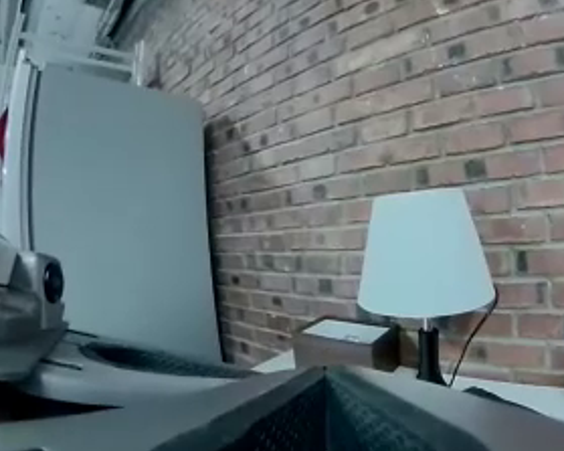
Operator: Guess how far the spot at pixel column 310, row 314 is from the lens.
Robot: 78.3 centimeters.
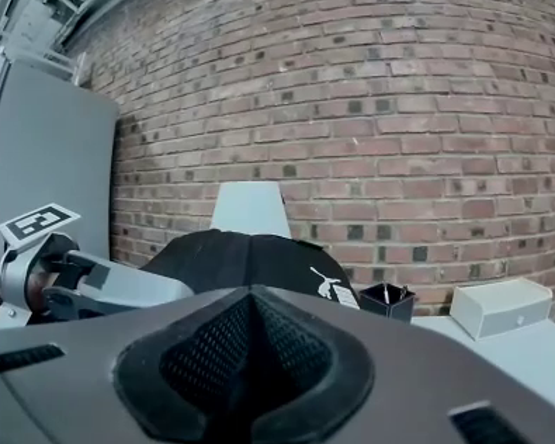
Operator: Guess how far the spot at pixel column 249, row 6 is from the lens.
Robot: 56.4 centimeters.
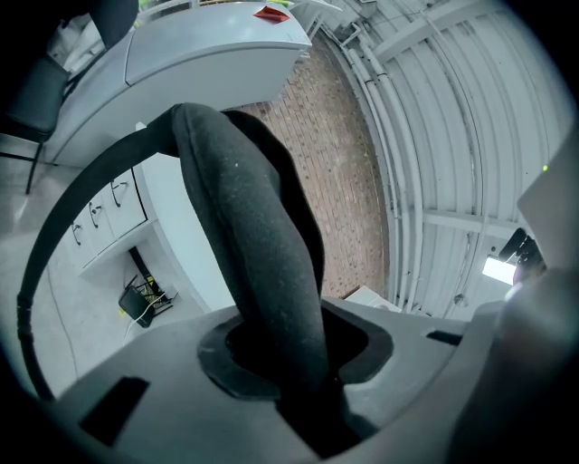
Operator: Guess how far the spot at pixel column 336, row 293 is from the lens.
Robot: 145.2 centimeters.
